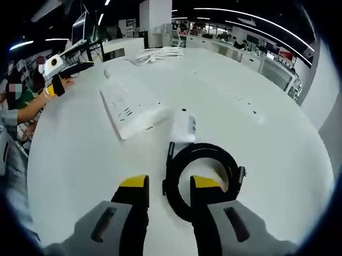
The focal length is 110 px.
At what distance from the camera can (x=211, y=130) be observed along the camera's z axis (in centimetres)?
18.5

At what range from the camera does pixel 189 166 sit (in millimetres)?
145

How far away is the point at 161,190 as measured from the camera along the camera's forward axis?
124mm

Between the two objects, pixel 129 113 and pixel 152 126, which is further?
pixel 152 126

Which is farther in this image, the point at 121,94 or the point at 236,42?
the point at 236,42

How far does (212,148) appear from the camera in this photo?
131 millimetres

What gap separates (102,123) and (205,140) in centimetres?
18.8

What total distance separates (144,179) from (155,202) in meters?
0.045

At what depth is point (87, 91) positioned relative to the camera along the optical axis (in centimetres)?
27.5

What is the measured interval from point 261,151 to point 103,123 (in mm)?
304

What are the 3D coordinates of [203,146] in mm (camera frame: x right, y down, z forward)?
(40, 23, 131)

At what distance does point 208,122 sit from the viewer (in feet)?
0.649

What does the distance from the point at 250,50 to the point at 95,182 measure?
504.4 centimetres

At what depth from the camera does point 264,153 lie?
15.5 centimetres

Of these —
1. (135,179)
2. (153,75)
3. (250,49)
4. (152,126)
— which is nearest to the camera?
(135,179)

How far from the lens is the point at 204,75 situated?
1.105 feet

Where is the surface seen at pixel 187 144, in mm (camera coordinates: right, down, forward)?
(21, 20, 139)
